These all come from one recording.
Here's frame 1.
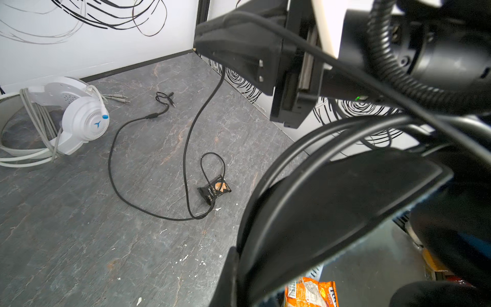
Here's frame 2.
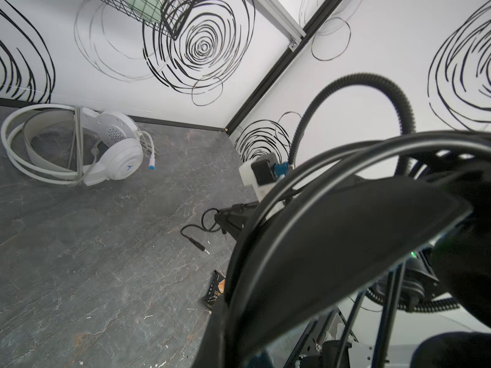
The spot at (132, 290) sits 359 mm from the camera.
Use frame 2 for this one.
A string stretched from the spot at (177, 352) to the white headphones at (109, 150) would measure 372 mm.
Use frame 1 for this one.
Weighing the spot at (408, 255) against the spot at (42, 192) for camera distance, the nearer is the spot at (42, 192).
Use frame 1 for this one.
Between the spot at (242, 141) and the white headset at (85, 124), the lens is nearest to the white headset at (85, 124).
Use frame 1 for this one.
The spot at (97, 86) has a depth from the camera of 502 mm.
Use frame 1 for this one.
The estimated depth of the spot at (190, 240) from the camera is 397 mm.
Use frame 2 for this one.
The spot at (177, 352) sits 356 mm from the camera.
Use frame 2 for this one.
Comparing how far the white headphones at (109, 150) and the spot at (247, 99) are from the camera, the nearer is the white headphones at (109, 150).
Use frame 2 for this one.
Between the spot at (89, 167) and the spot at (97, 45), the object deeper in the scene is the spot at (97, 45).
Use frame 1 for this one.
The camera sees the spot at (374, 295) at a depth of 486 mm.
